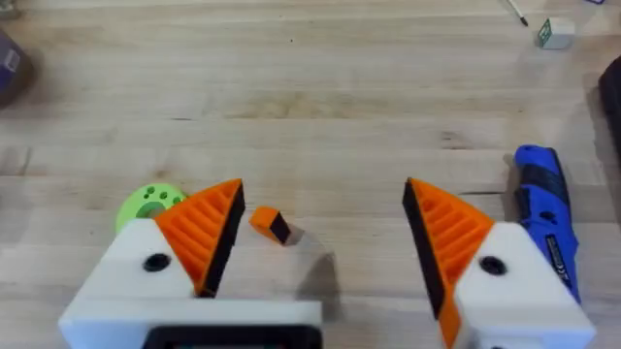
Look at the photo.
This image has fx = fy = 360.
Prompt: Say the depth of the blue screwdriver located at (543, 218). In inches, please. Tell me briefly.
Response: Roughly 14.8in.

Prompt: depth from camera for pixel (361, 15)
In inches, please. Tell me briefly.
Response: Looks like 22.0in.

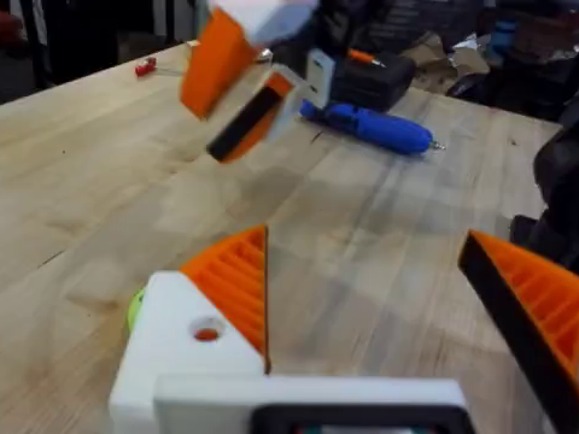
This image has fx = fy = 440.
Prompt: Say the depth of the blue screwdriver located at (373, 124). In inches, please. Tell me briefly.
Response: Roughly 25.8in.

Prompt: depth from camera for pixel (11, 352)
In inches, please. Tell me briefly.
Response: Looks like 12.1in.

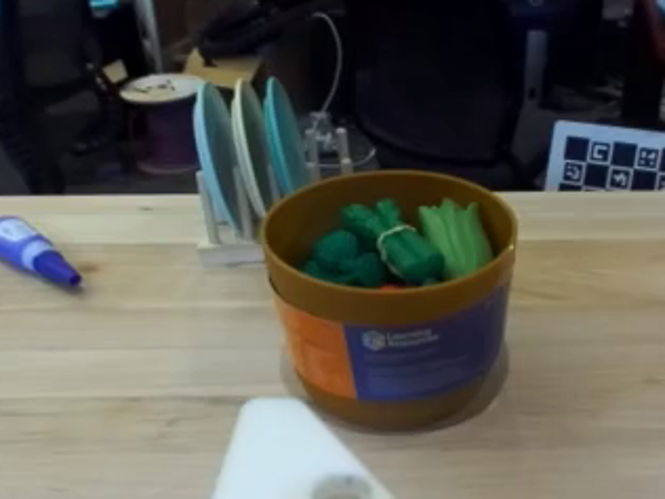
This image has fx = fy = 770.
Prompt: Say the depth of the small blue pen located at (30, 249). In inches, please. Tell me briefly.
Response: Roughly 23.3in.

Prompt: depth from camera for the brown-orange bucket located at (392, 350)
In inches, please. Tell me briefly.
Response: Looks like 15.0in.

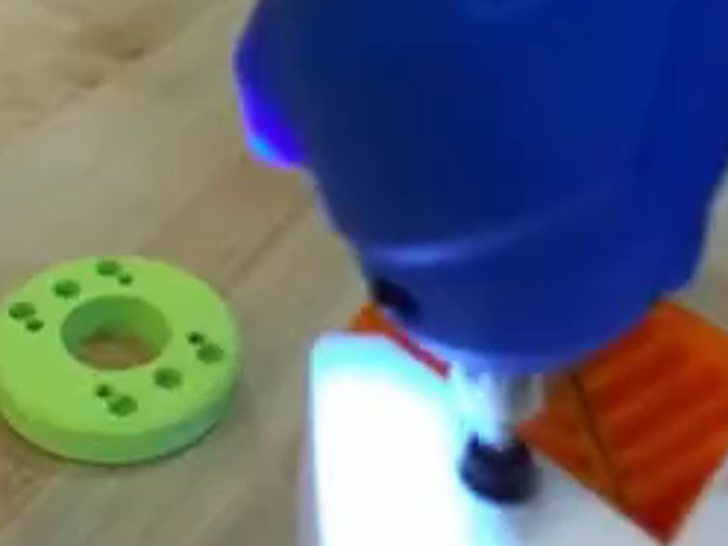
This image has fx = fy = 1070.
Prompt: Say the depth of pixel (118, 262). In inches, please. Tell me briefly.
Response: Roughly 15.7in.

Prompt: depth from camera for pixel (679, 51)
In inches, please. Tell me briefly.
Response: Looks like 4.5in.

